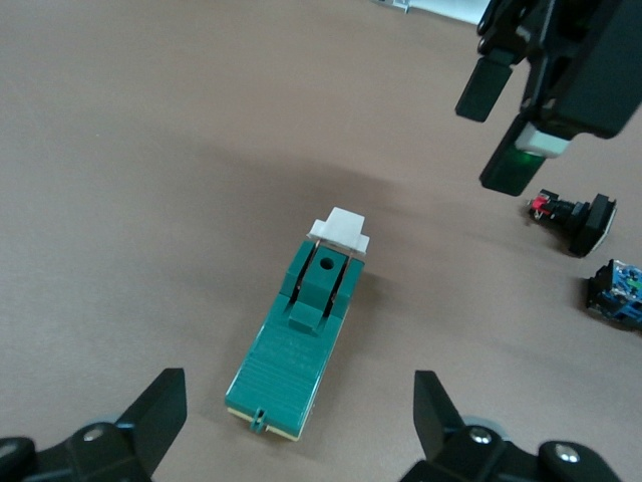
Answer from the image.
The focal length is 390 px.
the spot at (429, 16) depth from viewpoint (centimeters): 58.9
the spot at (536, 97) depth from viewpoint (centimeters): 15.8
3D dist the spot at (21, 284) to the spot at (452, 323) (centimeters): 29.1
